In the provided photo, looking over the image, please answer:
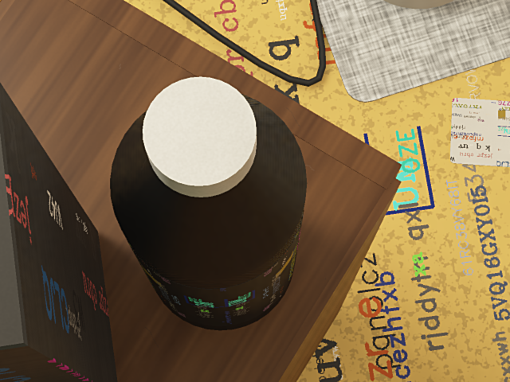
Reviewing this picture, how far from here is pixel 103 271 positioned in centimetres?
49.5

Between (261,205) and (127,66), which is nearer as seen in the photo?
(261,205)

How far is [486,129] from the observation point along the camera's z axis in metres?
0.945

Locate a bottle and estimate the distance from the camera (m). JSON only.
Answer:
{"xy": [211, 202], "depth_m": 0.334}

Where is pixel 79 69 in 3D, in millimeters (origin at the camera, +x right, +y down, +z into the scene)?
(-76, -52, 516)

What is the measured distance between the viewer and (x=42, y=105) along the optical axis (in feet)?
1.680

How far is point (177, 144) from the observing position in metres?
0.315

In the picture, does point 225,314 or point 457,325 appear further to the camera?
point 457,325

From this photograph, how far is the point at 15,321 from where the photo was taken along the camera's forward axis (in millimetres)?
292

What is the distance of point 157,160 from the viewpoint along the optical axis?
0.314 metres

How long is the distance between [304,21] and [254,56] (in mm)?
53

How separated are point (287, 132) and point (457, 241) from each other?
0.576 meters

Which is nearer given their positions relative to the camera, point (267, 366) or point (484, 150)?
point (267, 366)

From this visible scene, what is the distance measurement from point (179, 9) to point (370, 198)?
49.5cm

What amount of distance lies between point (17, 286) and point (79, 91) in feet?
0.754

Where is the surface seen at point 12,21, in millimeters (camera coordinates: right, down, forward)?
(-106, -74, 521)

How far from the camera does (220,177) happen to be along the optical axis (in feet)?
1.026

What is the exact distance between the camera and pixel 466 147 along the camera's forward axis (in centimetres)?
94.1
